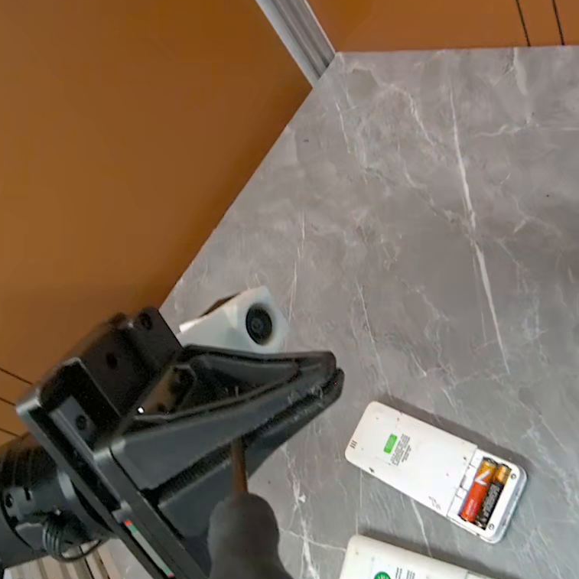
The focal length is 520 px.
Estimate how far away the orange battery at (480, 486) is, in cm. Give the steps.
Physical size ~ 4.4 cm
Edges: (466, 521), (491, 460)
Size in pixels = sqrt((491 - 466)**2 + (521 - 460)**2) = 66 px
Depth = focal length * physical size / size in pixels = 520 * 4.4 / 66 = 34.7 cm
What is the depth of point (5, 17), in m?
0.57
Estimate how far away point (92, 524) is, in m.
0.21
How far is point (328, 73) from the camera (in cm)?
78.8
